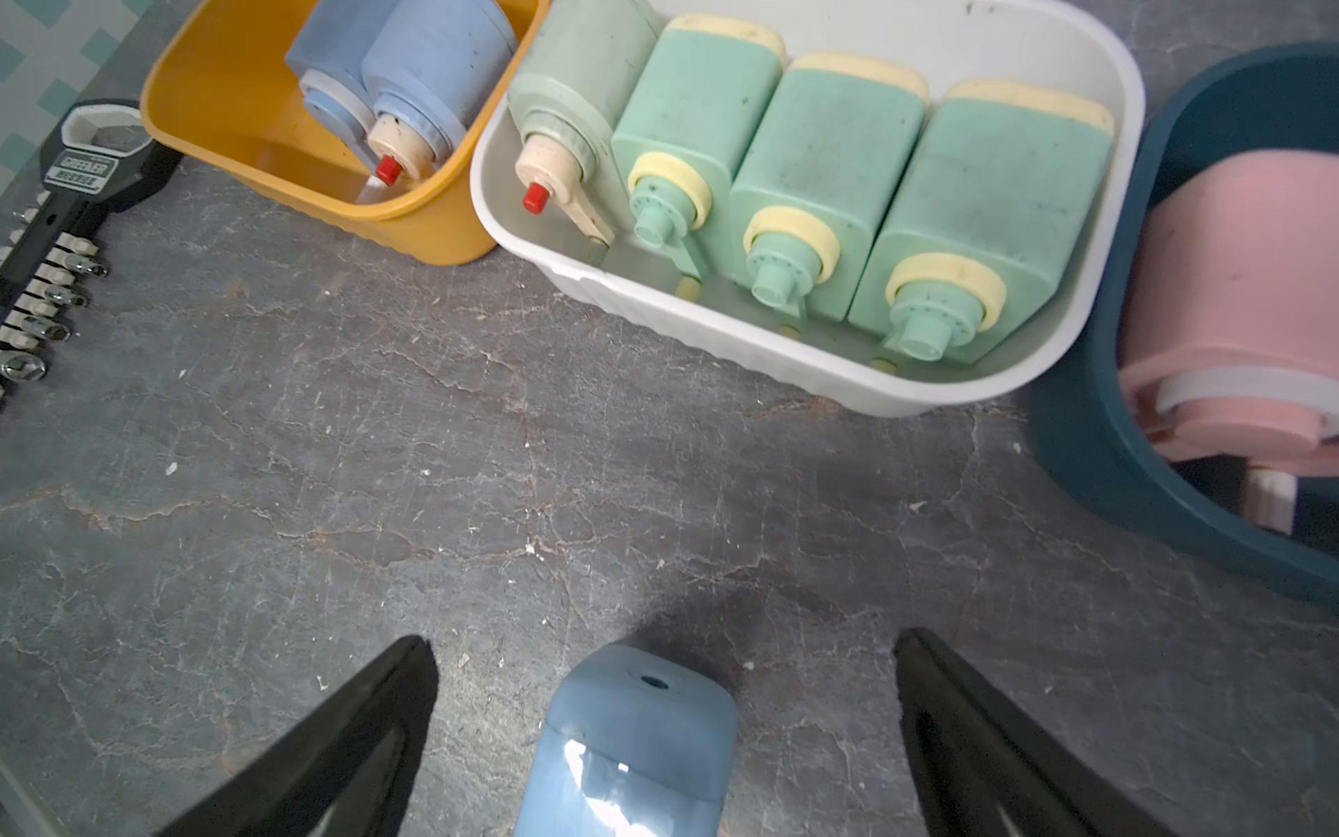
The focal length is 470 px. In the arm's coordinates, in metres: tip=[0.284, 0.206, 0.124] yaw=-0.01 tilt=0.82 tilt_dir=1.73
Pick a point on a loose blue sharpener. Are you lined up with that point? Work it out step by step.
Loose blue sharpener: at (637, 739)
Going straight down, the gripper lands at: (710, 625)
Offset right in the picture ~ -0.013 m
Offset up in the picture ~ -0.020 m
Picture right, in the arm's axes = (cos(yaw), sin(yaw)) = (cos(-0.01), sin(-0.01)) = (1.000, -0.010)
Picture up, in the arm's axes = (-sin(yaw), cos(yaw)) = (0.010, 1.000)
Move = offset right * picture right + offset up * picture up = -0.013 * (1.000, -0.010) + (-0.020) * (0.010, 1.000) = (-0.013, -0.020) m
New position = tip + move = (0.284, 0.206) + (-0.013, -0.020) = (0.271, 0.186) m
Distance to move = sqrt((-0.013)**2 + (-0.020)**2) = 0.024 m
Lined up (within 0.02 m)? 0.024 >= 0.02, so no
